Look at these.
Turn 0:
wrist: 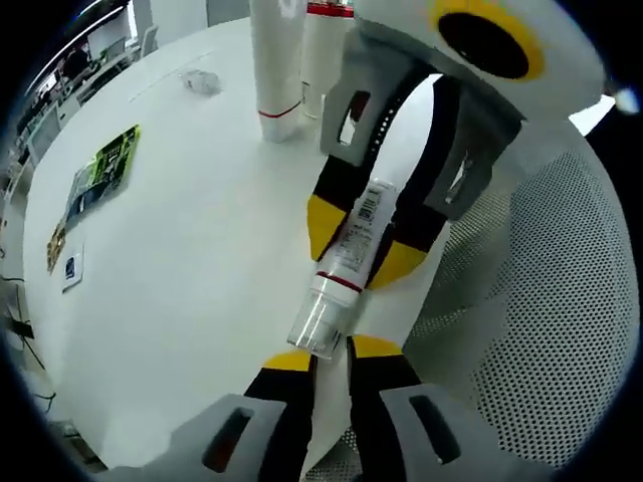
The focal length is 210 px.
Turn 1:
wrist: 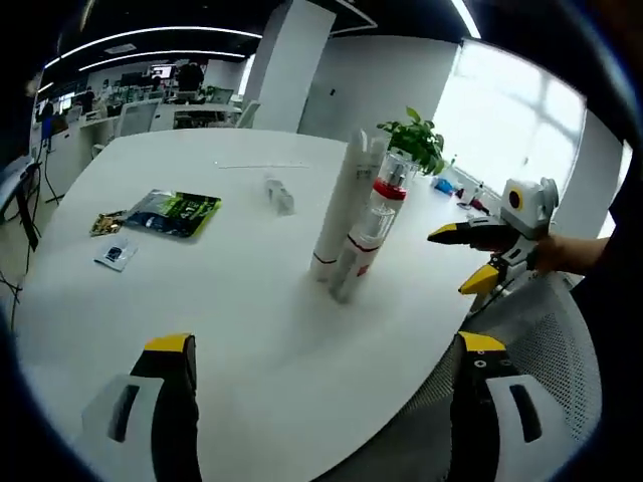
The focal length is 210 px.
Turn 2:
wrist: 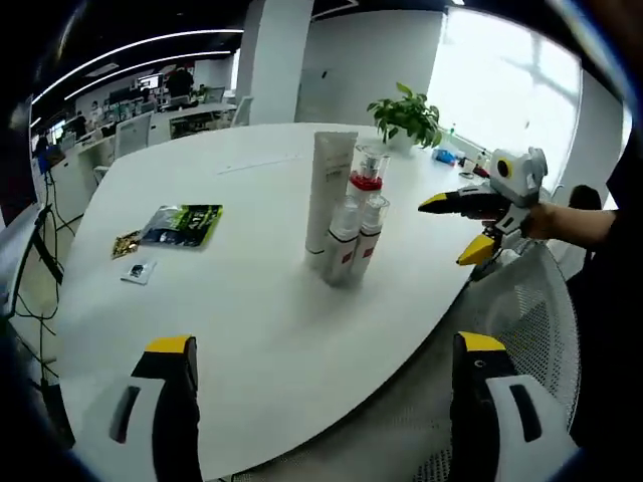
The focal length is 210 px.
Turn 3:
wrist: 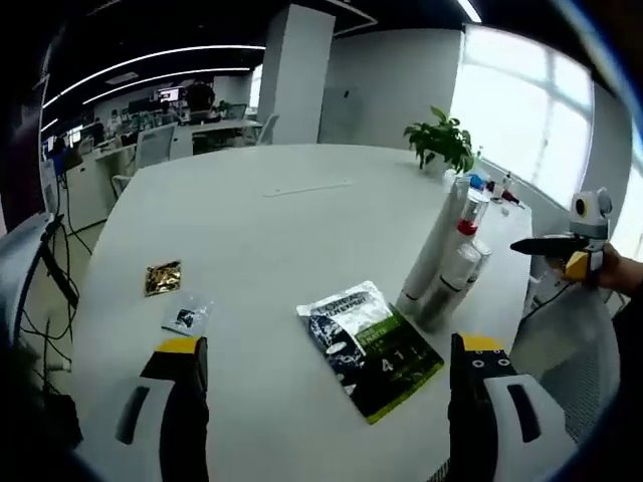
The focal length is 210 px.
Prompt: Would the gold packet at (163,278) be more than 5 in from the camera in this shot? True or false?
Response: True

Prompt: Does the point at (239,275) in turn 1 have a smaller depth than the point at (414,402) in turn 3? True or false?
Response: False

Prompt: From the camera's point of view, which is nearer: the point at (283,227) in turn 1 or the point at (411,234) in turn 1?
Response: The point at (283,227) in turn 1

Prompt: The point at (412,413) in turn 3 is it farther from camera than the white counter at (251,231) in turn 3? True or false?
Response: False

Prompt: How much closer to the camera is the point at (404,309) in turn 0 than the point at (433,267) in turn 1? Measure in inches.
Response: 9.2 in

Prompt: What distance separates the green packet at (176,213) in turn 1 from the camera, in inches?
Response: 10.9 in

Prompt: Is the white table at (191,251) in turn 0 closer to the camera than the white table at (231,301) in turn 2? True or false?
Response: True

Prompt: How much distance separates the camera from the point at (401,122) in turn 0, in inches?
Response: 8.9 in

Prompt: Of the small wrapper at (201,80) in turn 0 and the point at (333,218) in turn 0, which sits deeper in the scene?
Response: The small wrapper at (201,80) in turn 0

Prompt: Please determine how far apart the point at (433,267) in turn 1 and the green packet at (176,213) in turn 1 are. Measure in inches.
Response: 18.4 in

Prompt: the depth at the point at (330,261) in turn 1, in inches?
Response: 9.7 in

